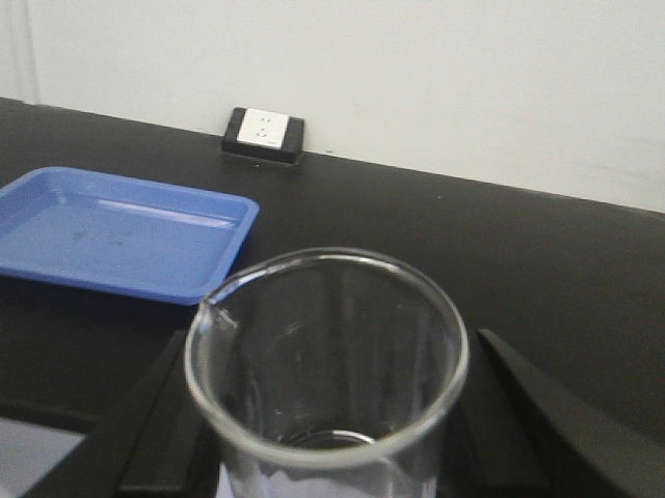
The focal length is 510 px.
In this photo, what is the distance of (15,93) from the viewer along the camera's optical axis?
110.5cm

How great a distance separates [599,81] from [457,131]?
0.264 meters

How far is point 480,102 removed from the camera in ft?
3.276

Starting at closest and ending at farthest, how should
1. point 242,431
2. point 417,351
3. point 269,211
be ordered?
1. point 242,431
2. point 417,351
3. point 269,211

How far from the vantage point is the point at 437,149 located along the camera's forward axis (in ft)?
3.446

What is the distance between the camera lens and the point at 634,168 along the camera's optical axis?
1019 millimetres

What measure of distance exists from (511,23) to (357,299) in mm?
949

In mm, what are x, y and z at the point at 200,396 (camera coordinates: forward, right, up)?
(91, -23, -29)

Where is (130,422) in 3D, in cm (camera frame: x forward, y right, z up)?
(8.5, -3.3, -3.1)

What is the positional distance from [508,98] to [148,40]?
713mm

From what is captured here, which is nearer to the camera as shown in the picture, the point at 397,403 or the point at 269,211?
the point at 397,403

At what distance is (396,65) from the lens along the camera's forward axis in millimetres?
988

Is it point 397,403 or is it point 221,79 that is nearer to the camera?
point 397,403

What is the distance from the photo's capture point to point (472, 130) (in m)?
1.024

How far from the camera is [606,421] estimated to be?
0.079m

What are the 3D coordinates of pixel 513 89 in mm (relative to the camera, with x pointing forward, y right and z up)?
(980, 346, 270)

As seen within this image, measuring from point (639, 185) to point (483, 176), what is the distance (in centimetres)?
30.2

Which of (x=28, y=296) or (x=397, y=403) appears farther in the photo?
(x=28, y=296)

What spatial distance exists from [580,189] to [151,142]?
0.859m

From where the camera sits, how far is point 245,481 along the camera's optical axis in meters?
0.090

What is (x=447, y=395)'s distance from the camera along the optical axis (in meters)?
0.090

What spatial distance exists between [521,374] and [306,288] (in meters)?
0.055

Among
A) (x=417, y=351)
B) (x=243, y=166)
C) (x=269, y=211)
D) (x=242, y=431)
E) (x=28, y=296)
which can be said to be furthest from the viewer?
(x=243, y=166)
